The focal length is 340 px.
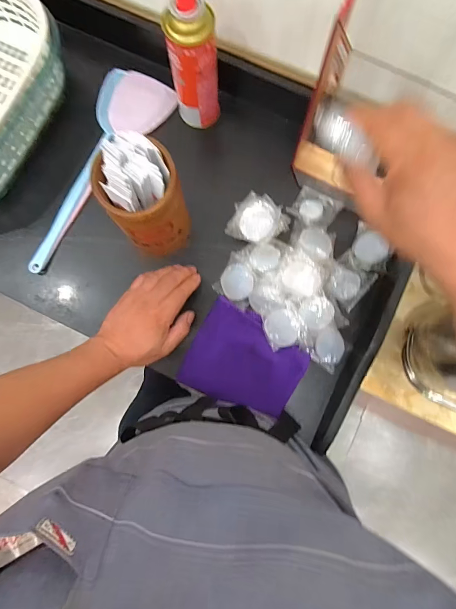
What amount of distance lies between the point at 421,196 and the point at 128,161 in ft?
0.996

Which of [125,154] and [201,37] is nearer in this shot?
[125,154]

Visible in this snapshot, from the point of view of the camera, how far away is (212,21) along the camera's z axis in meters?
0.429

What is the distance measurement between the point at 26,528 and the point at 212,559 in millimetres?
116

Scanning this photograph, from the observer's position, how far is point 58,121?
596 mm

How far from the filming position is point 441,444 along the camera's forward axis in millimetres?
1272

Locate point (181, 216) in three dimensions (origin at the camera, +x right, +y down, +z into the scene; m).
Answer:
(-0.066, -0.123, 0.481)

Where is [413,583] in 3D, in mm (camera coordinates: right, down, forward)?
(129, 194, 239)

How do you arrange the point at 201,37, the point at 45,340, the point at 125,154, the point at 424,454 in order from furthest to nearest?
the point at 45,340 → the point at 424,454 → the point at 201,37 → the point at 125,154

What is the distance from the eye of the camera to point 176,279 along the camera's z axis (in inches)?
19.70

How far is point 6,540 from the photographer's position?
21.0cm

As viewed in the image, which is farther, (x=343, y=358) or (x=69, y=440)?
(x=69, y=440)

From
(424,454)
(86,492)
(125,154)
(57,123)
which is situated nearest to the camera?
(86,492)

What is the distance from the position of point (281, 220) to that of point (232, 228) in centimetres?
8.0

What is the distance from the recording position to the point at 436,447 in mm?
1283

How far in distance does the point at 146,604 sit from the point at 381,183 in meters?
0.336

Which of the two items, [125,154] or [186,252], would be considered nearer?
[125,154]

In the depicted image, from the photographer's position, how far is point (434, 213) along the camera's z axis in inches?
10.74

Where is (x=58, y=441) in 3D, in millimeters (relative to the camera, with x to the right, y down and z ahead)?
(-661, 533, 1334)

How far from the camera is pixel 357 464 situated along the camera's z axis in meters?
1.401

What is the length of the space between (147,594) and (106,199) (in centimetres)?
35.6

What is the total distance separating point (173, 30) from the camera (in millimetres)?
424

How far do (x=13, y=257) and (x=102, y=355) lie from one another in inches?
9.58
